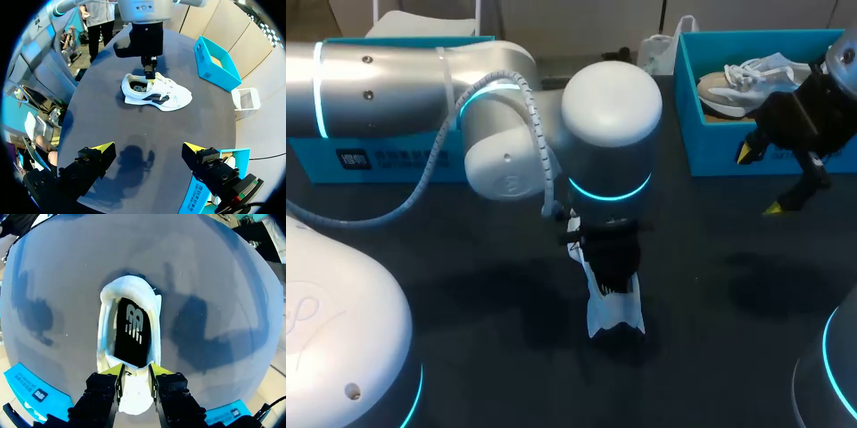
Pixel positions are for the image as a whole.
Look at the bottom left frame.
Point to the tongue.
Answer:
[136, 394]

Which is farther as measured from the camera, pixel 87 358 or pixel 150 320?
pixel 87 358

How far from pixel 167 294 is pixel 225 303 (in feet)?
0.478

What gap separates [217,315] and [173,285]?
0.399 ft

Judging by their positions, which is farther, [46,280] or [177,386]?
[46,280]

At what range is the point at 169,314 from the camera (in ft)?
0.676

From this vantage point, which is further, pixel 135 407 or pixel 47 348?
pixel 47 348

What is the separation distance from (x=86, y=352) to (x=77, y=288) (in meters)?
0.146

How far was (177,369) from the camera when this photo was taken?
22.5 centimetres

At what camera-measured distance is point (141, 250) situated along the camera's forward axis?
0.185 m

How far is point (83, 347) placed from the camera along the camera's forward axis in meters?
0.218

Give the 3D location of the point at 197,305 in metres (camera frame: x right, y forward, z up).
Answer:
(0.110, 0.203, 0.032)

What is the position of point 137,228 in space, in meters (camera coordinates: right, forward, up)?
(-0.008, 0.175, 0.203)

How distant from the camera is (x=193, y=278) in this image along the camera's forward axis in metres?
0.194

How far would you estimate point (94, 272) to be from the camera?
192mm

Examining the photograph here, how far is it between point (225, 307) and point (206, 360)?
0.132 meters

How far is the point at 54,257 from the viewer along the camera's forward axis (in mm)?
180

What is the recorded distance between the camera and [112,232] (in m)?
0.176
